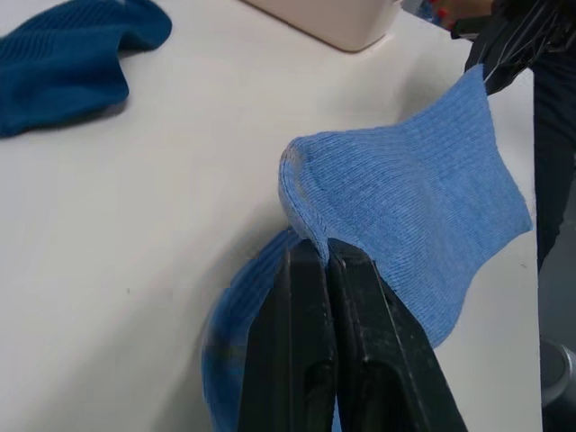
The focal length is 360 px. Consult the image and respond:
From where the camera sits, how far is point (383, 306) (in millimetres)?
66

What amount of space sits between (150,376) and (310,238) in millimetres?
87

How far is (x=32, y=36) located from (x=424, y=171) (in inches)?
9.48

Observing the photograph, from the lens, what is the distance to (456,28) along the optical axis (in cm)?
25.3

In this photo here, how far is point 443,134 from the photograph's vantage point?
159 millimetres

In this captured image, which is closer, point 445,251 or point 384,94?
point 445,251

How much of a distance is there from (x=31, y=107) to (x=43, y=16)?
0.085m

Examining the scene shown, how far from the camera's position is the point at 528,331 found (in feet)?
0.610

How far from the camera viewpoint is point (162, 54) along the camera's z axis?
0.288 metres

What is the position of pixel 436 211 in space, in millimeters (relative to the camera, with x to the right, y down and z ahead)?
(64, -1, 153)

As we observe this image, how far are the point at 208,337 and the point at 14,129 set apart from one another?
0.151 metres

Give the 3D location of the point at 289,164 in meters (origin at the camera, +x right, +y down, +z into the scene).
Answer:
(0.001, -0.015, 0.106)

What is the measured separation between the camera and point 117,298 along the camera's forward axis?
0.143 m

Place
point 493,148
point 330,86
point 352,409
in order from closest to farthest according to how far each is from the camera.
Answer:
point 352,409 < point 493,148 < point 330,86

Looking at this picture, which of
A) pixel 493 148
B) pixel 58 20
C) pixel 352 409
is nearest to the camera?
pixel 352 409

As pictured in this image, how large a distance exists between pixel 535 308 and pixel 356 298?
0.607 feet

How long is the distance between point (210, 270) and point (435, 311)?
0.096 meters

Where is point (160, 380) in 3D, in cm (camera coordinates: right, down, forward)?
(-4.6, 6.0, 12.8)

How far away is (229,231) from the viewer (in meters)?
0.181

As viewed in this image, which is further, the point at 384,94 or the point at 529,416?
the point at 384,94

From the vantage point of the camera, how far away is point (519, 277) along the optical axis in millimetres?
211

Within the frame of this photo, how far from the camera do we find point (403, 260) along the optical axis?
0.128m

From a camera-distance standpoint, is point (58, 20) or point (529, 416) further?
point (58, 20)
